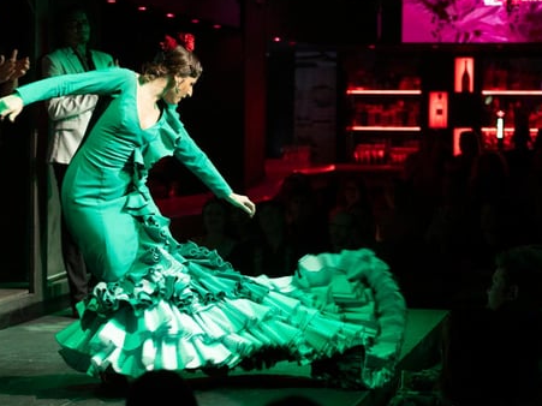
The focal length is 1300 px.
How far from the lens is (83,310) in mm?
5388

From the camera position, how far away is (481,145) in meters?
14.3

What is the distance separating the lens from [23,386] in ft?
18.7

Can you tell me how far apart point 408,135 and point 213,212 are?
8.51 meters

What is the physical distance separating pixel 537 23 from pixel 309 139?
3.38 meters

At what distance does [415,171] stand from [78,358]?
6.00 meters

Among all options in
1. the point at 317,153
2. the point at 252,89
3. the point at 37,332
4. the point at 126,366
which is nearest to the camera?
the point at 126,366

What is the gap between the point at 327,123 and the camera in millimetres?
15874

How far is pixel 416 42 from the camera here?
14373 millimetres

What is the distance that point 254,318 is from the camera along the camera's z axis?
537cm

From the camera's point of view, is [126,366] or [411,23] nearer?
[126,366]

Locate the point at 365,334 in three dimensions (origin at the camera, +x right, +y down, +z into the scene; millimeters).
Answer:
(400, 555, 5467)

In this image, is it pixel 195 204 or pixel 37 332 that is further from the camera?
pixel 195 204

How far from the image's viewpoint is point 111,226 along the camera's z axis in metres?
5.45

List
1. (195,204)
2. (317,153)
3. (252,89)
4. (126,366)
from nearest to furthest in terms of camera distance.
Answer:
1. (126,366)
2. (195,204)
3. (252,89)
4. (317,153)

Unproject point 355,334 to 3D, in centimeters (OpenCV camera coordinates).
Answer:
(35, 55, 544)

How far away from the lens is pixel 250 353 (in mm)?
5318

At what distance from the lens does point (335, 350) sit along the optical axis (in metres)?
5.42

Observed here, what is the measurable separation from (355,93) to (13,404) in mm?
10899

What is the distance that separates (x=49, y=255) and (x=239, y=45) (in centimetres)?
532

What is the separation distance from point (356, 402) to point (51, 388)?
4.39ft

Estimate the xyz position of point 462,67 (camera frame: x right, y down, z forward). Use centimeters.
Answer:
(230, -163, 1555)

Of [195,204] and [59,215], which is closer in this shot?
[59,215]
